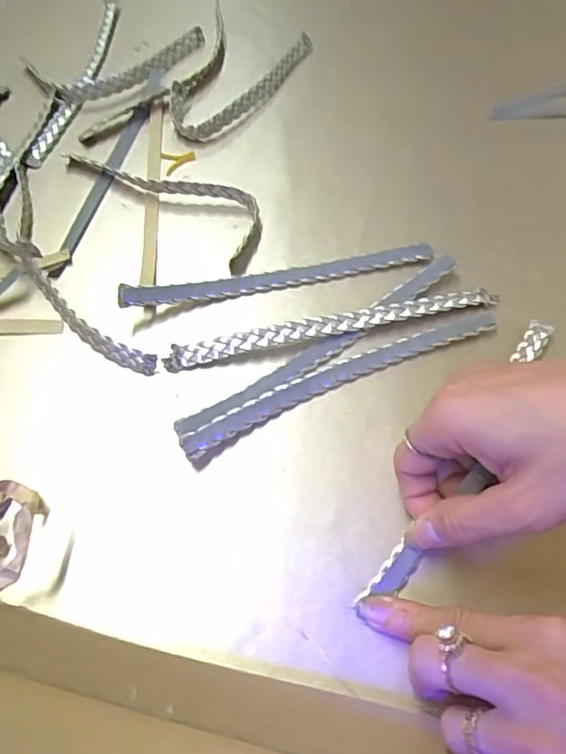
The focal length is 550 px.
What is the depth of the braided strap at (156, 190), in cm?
35.6
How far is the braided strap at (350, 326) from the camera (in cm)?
31.3
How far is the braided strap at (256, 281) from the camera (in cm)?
32.6
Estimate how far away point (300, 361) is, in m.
0.305
